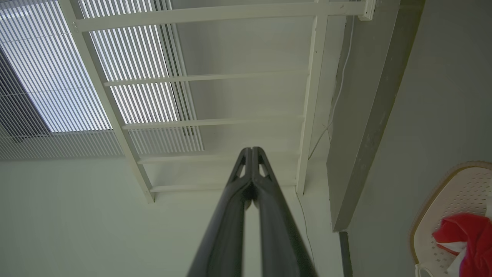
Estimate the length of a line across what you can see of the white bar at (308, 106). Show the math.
Real size ≈ 79.5 cm
Opposite edges: (297, 192), (320, 16)
Size in pixels = sqrt((320 - 297)^2 + (192 - 16)^2) = 177 px
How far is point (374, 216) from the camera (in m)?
0.747
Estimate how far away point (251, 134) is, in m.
1.090
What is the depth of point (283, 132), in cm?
107.9
